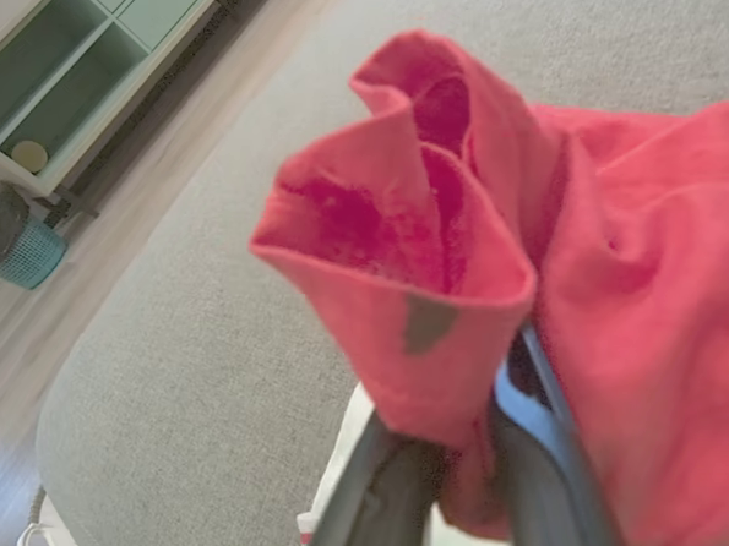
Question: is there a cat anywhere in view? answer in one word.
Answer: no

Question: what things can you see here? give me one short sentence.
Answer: there's a red cloth held in a gripper, a grey padded surface, a shelf unit, a teal basket and a wooden-looking floor.

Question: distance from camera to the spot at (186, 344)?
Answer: approximately 0.34 m

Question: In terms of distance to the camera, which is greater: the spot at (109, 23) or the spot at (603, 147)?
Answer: the spot at (109, 23)

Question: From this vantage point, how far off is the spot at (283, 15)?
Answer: approximately 2.09 m

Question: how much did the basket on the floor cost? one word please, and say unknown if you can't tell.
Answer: unknown

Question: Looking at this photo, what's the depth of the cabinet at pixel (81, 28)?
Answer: approximately 1.98 m

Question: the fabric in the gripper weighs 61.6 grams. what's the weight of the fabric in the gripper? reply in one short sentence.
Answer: the fabric weighs 61.6 grams.

